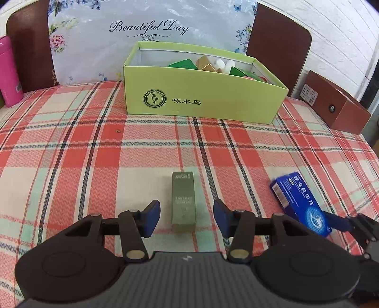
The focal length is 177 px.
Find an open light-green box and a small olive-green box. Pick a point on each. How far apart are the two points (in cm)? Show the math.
Open light-green box: at (201, 95), depth ~ 25.9 cm
Small olive-green box: at (183, 201), depth ~ 15.4 cm
Gap in the image plane ~ 14.0 cm
Depth gap = 25.9 - 15.4 = 10.5 cm
Total distance = sqrt(gap in the image plane**2 + depth gap**2) = sqrt(14.0**2 + 10.5**2) = 17.5 cm
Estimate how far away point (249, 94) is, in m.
0.263
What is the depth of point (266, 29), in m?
0.314
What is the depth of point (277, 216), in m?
0.089
